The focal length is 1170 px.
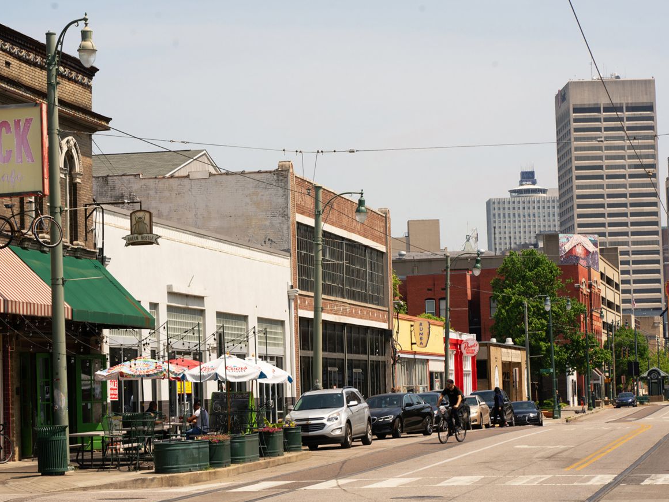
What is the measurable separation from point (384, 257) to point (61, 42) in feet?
132

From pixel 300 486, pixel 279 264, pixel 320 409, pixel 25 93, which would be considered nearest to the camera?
pixel 300 486

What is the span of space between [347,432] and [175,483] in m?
12.3

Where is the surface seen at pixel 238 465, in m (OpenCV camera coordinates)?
(-2.13, 4.76, 25.97)

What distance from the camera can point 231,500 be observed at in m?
18.7

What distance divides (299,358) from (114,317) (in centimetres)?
2013

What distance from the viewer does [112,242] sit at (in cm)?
3401

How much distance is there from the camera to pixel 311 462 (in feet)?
93.6

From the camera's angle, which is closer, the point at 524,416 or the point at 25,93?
the point at 25,93

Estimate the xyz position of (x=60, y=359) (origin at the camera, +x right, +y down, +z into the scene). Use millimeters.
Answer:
(-5603, 2207, 23767)

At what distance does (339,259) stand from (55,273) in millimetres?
31187

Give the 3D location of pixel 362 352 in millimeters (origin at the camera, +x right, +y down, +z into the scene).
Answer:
(1363, 5008, 57763)

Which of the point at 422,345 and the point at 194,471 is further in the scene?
the point at 422,345

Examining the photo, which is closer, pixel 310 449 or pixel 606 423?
pixel 310 449

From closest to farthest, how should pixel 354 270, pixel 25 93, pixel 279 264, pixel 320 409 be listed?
pixel 25 93 < pixel 320 409 < pixel 279 264 < pixel 354 270

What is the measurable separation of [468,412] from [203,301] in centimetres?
977

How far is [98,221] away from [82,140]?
249 centimetres

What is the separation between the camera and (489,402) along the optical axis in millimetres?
54450

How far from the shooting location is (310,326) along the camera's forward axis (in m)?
50.9

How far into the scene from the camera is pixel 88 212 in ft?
105

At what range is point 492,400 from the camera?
54.4m

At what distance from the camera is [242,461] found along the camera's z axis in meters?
26.8

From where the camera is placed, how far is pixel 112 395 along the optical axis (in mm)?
33077
